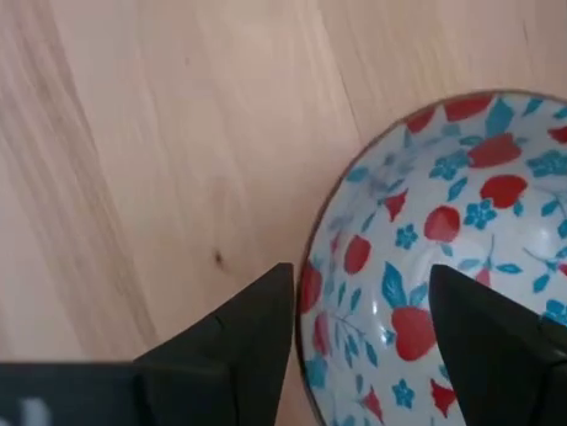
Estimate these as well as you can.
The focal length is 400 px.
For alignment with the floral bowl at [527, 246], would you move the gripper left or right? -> Right
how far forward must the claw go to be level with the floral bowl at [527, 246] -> ~1.6 inches
